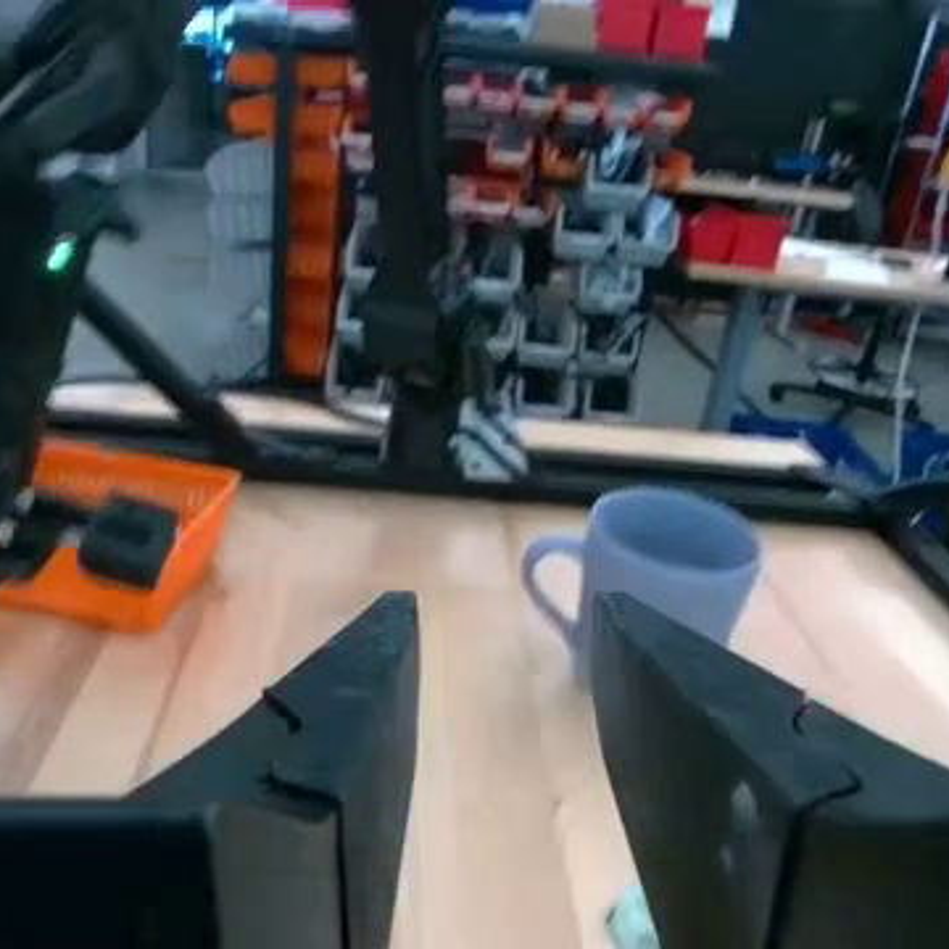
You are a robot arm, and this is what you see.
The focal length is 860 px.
Q: You're trying to reach the blue cup. Move left or right? Answer in JSON.
A: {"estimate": "right"}
Q: How far ahead of your fingertips is the blue cup, counting only the way the gripper faces (cm)? Round it. Answer in JSON.
A: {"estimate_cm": 33}
